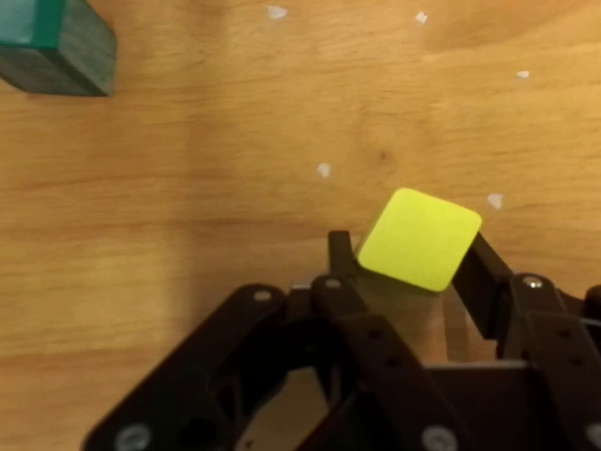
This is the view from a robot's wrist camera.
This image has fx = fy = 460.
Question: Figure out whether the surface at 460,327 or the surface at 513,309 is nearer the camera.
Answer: surface at 513,309

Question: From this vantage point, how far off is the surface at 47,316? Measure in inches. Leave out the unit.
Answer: 7.7

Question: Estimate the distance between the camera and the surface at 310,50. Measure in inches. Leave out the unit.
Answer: 8.1

